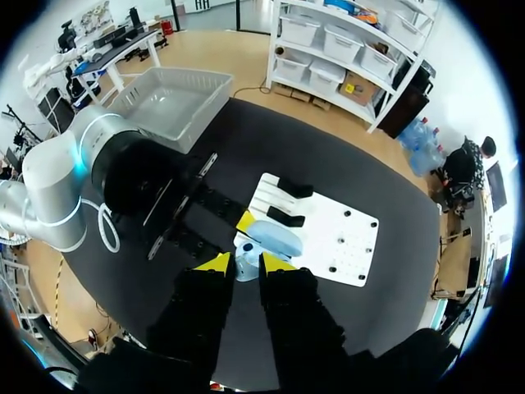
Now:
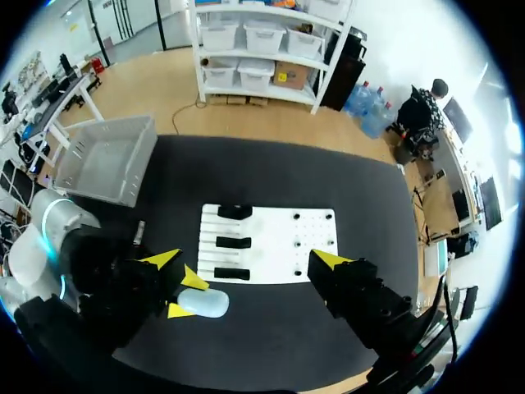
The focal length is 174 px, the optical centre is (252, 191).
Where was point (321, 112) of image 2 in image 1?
[377, 134]
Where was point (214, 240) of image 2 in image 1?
[265, 210]
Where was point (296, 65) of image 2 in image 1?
[366, 80]
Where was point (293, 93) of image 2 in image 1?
[355, 106]
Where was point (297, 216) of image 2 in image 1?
[348, 213]
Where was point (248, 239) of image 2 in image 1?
[302, 217]
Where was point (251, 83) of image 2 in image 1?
[319, 84]
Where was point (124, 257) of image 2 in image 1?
[180, 183]
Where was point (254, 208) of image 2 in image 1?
[313, 191]
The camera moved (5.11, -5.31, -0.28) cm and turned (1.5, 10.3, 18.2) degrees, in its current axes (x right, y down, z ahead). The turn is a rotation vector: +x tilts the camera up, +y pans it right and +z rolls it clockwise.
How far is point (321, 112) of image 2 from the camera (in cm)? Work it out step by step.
Match in image 1: (377, 134)
Lens distortion: too large to triangulate
Estimated depth: about 164.6 cm
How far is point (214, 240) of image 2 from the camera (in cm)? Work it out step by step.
Match in image 1: (265, 210)
Lens distortion: small
Without the rotation = (265, 210) rotated by (-1.5, -10.3, -18.2) degrees = (240, 214)
Parallax in x = 240 - 214 = 26 px
Pixels from centre = 240 - 252 = -12 px
Depth = (focal length * move right - pixels from centre * move ahead) / parallax = (174 * 5.11 - (-12) * (-0.28)) / 26 = (889.14 - 3.36) / 26 = 885.78 / 26 = 34.1 cm
